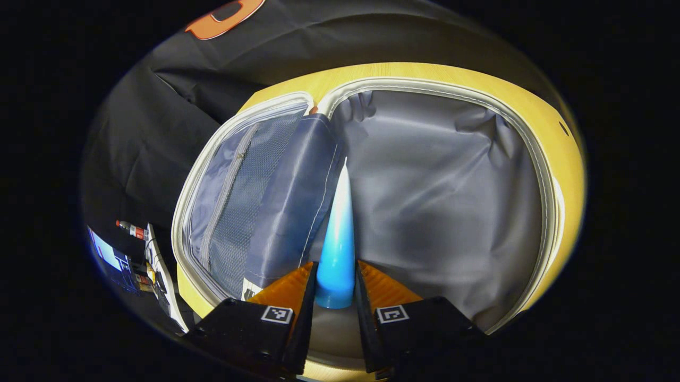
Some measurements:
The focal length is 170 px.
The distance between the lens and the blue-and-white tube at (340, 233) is 5 inches.
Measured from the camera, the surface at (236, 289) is 5 inches away.
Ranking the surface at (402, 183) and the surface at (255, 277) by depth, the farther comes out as the surface at (402, 183).
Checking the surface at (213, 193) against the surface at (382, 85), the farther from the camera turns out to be the surface at (213, 193).
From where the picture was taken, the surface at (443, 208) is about 5 inches away.
